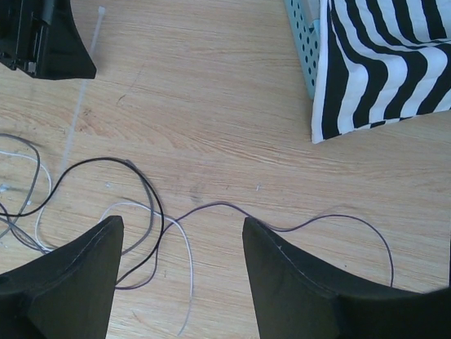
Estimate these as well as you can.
Prompt: Give the horizontal offset in the image from the fingertips to the black-and-white striped cloth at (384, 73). [millimeters]
Response: 191 right

Prompt: Should you shift left or right to be lined up with the light blue basket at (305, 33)?
Response: right

Prompt: Guess how far the light blue basket is from the lens. [millimeters] Number only.
Response: 357

Prompt: Would a 300 mm advance of the TCP along its approach vector fall short of the black-and-white striped cloth?
Response: No

